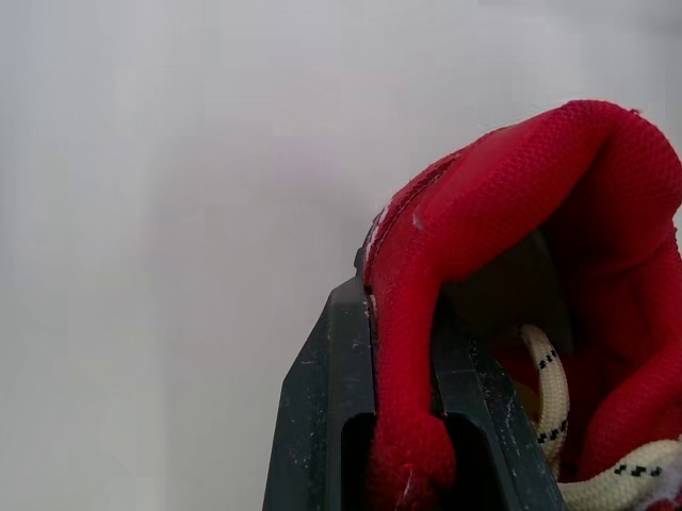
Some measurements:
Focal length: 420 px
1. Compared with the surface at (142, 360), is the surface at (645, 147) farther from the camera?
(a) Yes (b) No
(b) No
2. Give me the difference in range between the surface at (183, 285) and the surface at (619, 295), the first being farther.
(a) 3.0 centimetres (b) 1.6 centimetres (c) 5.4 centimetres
(c) 5.4 centimetres
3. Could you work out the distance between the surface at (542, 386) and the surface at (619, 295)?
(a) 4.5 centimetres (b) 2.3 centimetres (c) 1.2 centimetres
(b) 2.3 centimetres
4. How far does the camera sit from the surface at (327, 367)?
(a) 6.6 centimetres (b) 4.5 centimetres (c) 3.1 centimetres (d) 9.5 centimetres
(a) 6.6 centimetres
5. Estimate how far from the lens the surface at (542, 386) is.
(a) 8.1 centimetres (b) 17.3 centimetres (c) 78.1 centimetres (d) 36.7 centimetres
(a) 8.1 centimetres
